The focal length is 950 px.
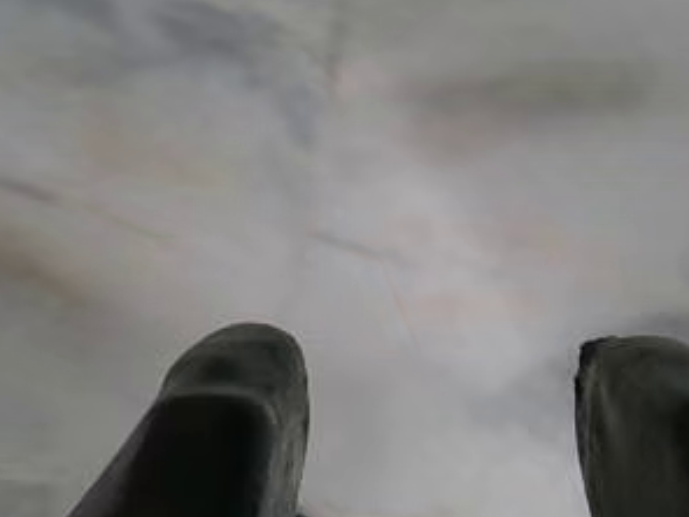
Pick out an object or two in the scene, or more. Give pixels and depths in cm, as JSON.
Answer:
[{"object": "marble floor", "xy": [566, 59], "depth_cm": 68.3}]

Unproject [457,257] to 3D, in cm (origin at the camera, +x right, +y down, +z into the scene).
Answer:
(8.0, 0.0, 66.5)

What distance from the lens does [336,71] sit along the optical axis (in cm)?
68.1

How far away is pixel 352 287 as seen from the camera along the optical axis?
0.662 m

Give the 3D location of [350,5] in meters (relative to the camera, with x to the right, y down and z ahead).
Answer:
(0.004, -0.182, 0.688)

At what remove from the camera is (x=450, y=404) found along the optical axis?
0.651m

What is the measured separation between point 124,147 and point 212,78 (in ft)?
0.263

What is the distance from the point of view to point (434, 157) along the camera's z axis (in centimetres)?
67.3

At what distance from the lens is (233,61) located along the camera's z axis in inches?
26.85

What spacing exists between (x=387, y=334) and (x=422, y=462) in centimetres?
9.2

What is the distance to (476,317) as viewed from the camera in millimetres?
660

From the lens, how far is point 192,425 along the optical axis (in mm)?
70

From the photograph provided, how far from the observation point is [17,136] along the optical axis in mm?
677

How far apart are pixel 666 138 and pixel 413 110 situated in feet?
0.610

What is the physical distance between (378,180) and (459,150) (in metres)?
0.063
